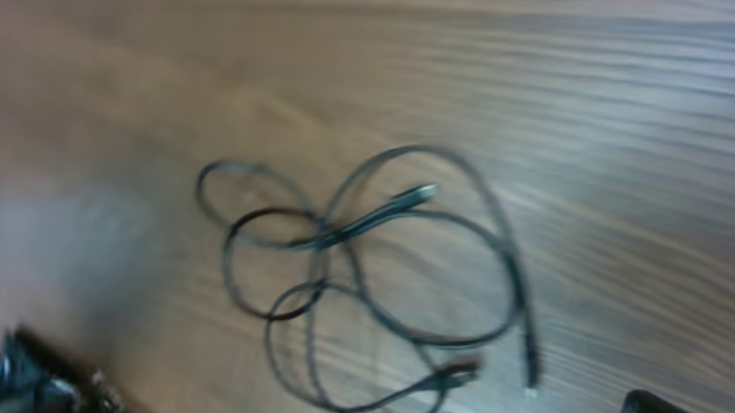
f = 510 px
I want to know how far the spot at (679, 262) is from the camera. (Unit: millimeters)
291 millimeters from the camera.
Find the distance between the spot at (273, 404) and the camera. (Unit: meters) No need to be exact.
0.45 meters from the camera.
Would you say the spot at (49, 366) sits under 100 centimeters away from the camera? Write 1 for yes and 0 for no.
1
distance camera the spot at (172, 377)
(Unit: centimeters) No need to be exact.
It's roughly 51 centimeters from the lens.
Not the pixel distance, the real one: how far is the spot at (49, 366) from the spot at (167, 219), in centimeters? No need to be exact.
Estimated: 26 centimeters.
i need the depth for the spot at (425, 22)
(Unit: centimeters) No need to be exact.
That's 35 centimeters.
